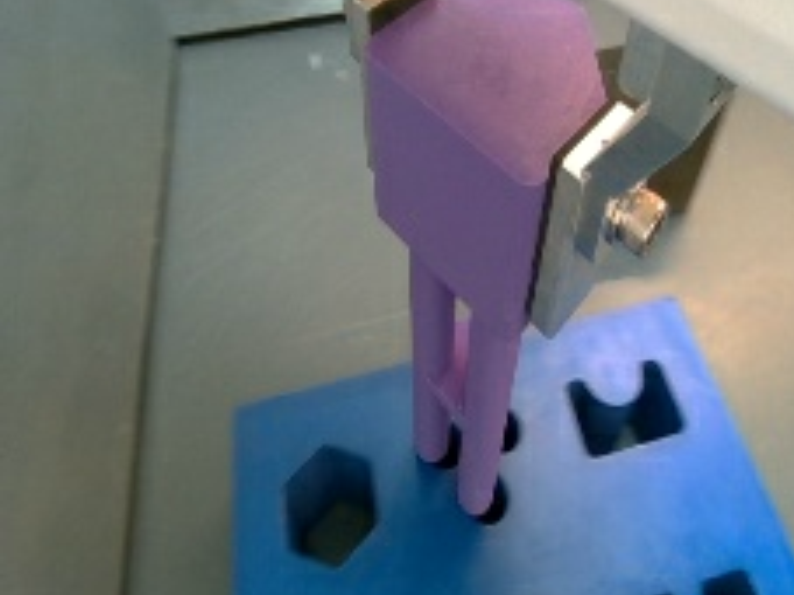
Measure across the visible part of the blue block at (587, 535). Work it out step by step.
Actual span ≈ 23.2 cm
Opposite edges: (236, 535), (781, 535)
Span in the image = 781 − 236 = 545 px
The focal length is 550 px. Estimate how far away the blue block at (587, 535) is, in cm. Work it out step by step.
Distance = focal length × actual span / span in the image = 550 × 23.2 / 545 = 23.4 cm
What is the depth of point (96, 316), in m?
0.310
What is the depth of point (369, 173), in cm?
40.4
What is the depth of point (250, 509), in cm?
23.7
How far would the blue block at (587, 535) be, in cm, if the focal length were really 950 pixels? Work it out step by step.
Distance = focal length × actual span / span in the image = 950 × 23.2 / 545 = 40.4 cm
